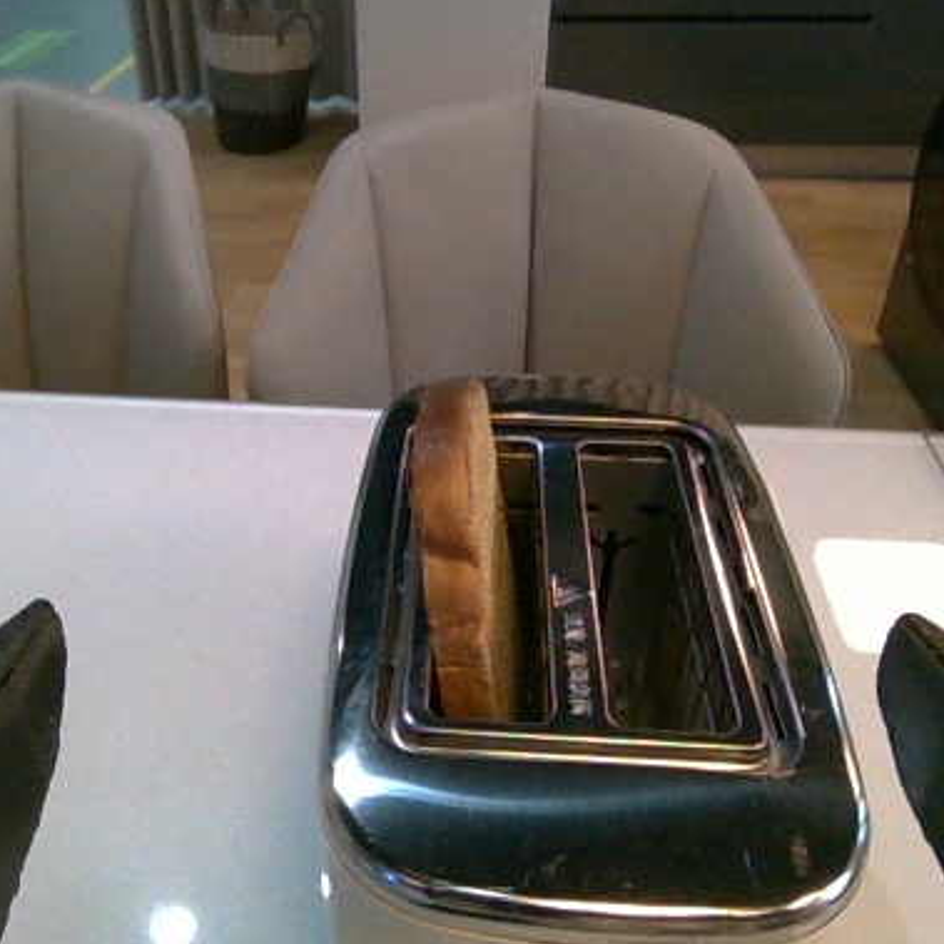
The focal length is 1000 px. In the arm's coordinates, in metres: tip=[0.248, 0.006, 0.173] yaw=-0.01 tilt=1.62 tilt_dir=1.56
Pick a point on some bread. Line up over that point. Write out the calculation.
Bread: at (457, 544)
Going straight down, the gripper lands: below the picture
Offset right in the picture ≈ 0.009 m
Offset up in the picture ≈ 0.173 m
Picture right, in the arm's axes = (cos(yaw), sin(yaw)) = (cos(-0.01), sin(-0.01)) = (1.000, -0.010)
Picture up, in the arm's axes = (-sin(yaw), cos(yaw)) = (0.010, 1.000)
Move = offset right * picture right + offset up * picture up = 0.009 * (1.000, -0.010) + 0.173 * (0.010, 1.000) = (0.011, 0.173) m
Goal = tip + move = (0.248, 0.006) + (0.011, 0.173) = (0.259, 0.179) m
Length of the move = sqrt(0.011^2 + 0.173^2) = 0.173 m
Lined up before the move (within 0.02 m)? 0.173 >= 0.02, so no
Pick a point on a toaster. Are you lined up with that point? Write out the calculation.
Toaster: at (589, 683)
Going straight down, the gripper lands: below the picture
Offset right in the picture ≈ 0.048 m
Offset up in the picture ≈ 0.149 m
Picture right, in the arm's axes = (cos(yaw), sin(yaw)) = (cos(-0.01), sin(-0.01)) = (1.000, -0.010)
Picture up, in the arm's axes = (-sin(yaw), cos(yaw)) = (0.010, 1.000)
Move = offset right * picture right + offset up * picture up = 0.048 * (1.000, -0.010) + 0.149 * (0.010, 1.000) = (0.049, 0.149) m
Goal = tip + move = (0.248, 0.006) + (0.049, 0.149) = (0.297, 0.155) m
Length of the move = sqrt(0.049^2 + 0.149^2) = 0.157 m
Lined up (within 0.02 m)? 0.157 >= 0.02, so no
